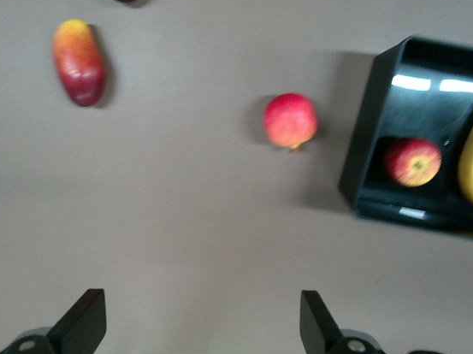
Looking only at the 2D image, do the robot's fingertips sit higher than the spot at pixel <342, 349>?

yes

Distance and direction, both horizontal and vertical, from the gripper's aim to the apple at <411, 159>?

right by 0.279 meters, up by 0.068 meters

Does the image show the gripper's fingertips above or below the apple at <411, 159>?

below

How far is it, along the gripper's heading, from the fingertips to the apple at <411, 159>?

0.314 meters

